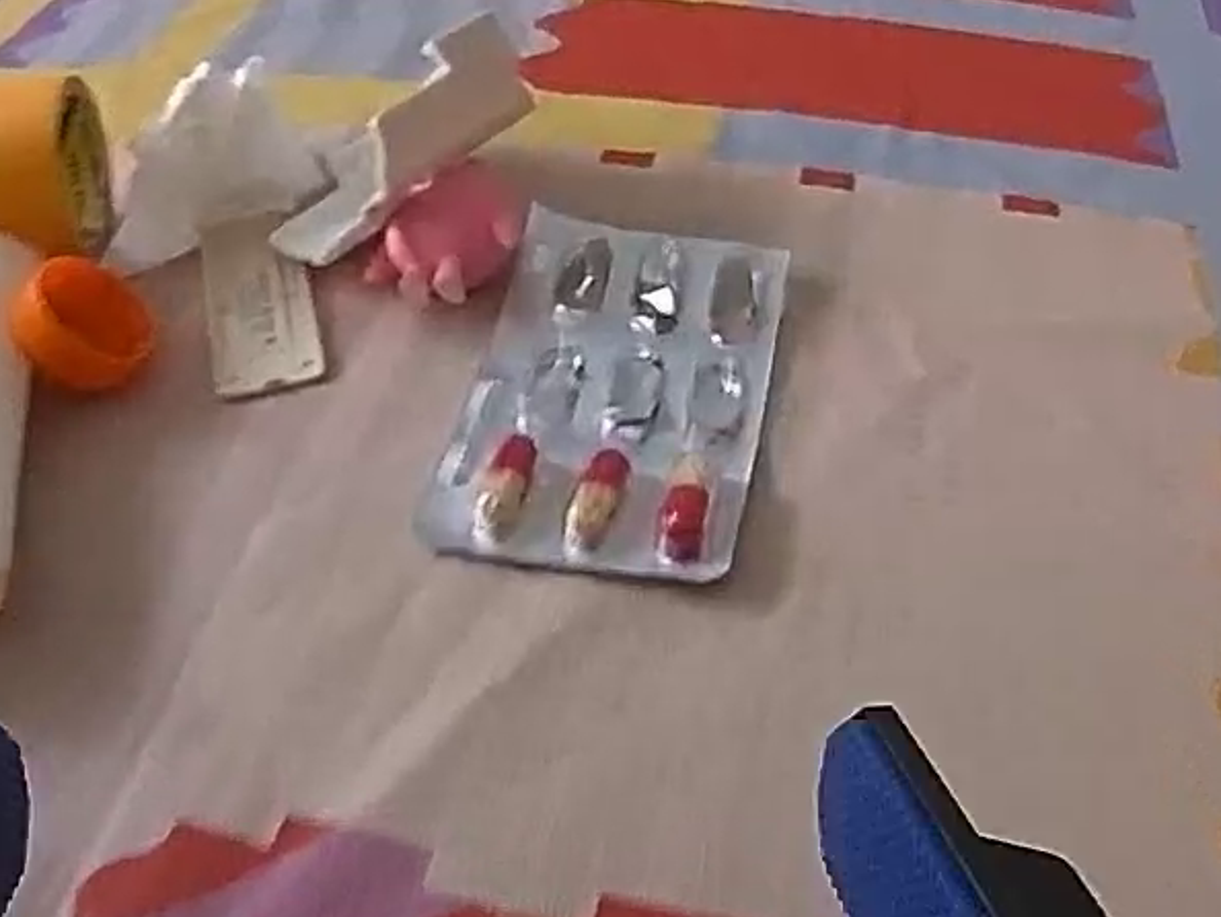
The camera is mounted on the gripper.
Query: With the camera looking straight north, which compass direction, east or west, leads from the orange cap located at (85, 325) toward the paper strip?
A: west
B: east
Result: B
Query: Tallying items from right to left across the image, does the pill blister pack get tallied before the paper strip?
A: no
B: yes
Result: B
Query: For a vector drawn from the orange cap located at (85, 325) to the pill blister pack in image coordinates, does its horizontal component point right or left?
A: left
B: right
Result: B
